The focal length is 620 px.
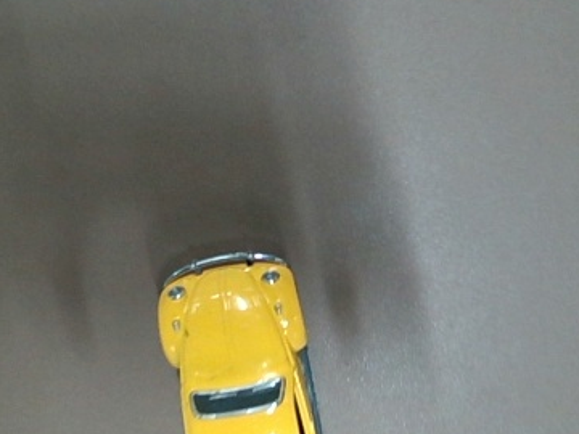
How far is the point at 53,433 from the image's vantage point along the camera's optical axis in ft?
0.706

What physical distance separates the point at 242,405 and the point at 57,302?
80mm

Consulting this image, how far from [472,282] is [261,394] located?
83 mm

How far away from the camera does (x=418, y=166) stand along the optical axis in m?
0.207

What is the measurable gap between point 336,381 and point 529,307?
7.0cm

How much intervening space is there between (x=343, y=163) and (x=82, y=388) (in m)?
0.119

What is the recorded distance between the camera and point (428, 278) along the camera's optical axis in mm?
210

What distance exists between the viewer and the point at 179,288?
0.613 ft

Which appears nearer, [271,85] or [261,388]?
[261,388]

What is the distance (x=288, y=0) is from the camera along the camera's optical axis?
203 millimetres

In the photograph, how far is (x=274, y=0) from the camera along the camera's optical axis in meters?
0.203

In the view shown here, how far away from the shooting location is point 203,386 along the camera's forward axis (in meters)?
0.176

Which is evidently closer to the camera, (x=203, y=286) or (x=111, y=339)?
(x=203, y=286)

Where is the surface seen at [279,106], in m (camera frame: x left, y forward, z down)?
(0.003, 0.206, -0.036)

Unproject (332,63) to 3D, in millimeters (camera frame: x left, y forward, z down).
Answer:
(-14, 205, -50)

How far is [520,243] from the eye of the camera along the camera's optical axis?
209mm
